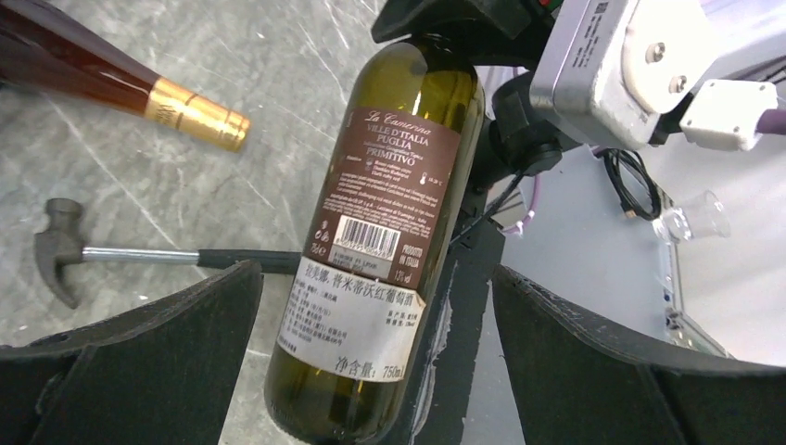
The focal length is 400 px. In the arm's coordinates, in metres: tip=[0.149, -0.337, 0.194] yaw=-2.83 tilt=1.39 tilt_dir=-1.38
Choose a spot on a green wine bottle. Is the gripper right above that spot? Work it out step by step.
Green wine bottle: at (364, 286)
Spot straight below the gripper: (339, 292)
Gap right in the picture ≈ 0.009 m
Gap up in the picture ≈ 0.002 m
Picture right, in the arm's axes = (cos(yaw), sin(yaw)) = (cos(-2.83), sin(-2.83)) = (-0.952, -0.307)
Picture up, in the arm's axes = (-sin(yaw), cos(yaw)) = (0.307, -0.952)
Move = gap right × picture right + gap up × picture up = 0.009 × (-0.952, -0.307) + 0.002 × (0.307, -0.952) = (-0.008, -0.005) m
Goal = tip + move = (0.149, -0.337) + (-0.008, -0.005) = (0.141, -0.342) m
Length of the move = √((-0.008)² + (-0.005)²) = 0.009 m
Lined up (within 0.02 m)? 0.009 < 0.02, so yes
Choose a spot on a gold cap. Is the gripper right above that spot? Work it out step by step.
Gold cap: at (178, 108)
Spot straight below the gripper: (339, 292)
Gap right in the picture ≈ -0.083 m
Gap up in the picture ≈ 0.131 m
Picture right, in the arm's axes = (cos(yaw), sin(yaw)) = (cos(-2.83), sin(-2.83)) = (-0.952, -0.307)
Picture up, in the arm's axes = (-sin(yaw), cos(yaw)) = (0.307, -0.952)
Move = gap right × picture right + gap up × picture up = -0.083 × (-0.952, -0.307) + 0.131 × (0.307, -0.952) = (0.119, -0.099) m
Goal = tip + move = (0.149, -0.337) + (0.119, -0.099) = (0.268, -0.436) m
Length of the move = √(0.119² + (-0.099)²) = 0.155 m
Lined up (within 0.02 m)? 0.155 ≥ 0.02, so no
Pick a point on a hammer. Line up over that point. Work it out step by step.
Hammer: at (64, 249)
Spot straight below the gripper: (339, 292)
Gap right in the picture ≈ -0.117 m
Gap up in the picture ≈ 0.037 m
Picture right, in the arm's axes = (cos(yaw), sin(yaw)) = (cos(-2.83), sin(-2.83)) = (-0.952, -0.307)
Picture up, in the arm's axes = (-sin(yaw), cos(yaw)) = (0.307, -0.952)
Move = gap right × picture right + gap up × picture up = -0.117 × (-0.952, -0.307) + 0.037 × (0.307, -0.952) = (0.123, 0.001) m
Goal = tip + move = (0.149, -0.337) + (0.123, 0.001) = (0.272, -0.336) m
Length of the move = √(0.123² + 0.001²) = 0.123 m
Lined up before moving (within 0.02 m)? 0.123 ≥ 0.02, so no
